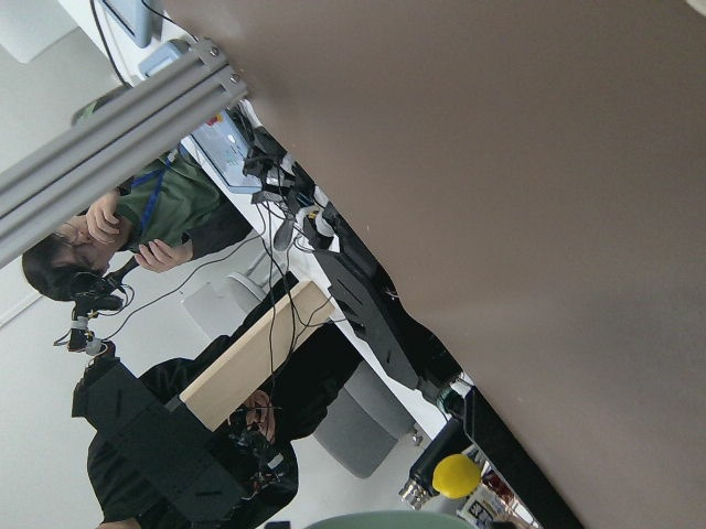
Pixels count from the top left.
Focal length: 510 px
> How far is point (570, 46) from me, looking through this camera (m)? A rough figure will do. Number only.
0.27
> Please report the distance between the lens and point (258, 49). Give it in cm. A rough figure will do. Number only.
50
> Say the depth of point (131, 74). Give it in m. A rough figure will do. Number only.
1.15
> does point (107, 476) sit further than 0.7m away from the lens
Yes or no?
yes
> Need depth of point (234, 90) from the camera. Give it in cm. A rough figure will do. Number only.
56
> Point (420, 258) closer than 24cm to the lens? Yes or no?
no
